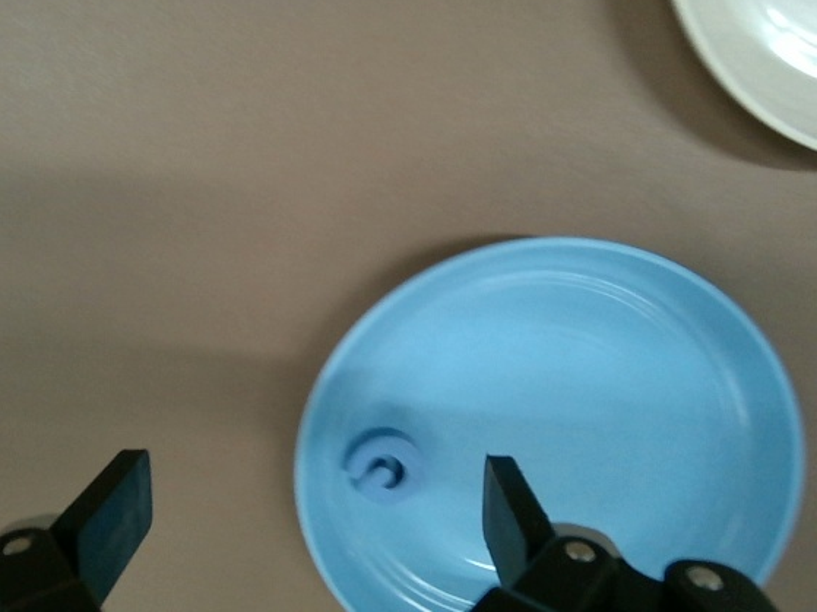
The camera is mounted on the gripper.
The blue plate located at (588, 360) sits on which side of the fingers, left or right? Right
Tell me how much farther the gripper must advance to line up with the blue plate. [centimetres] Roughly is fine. 7cm
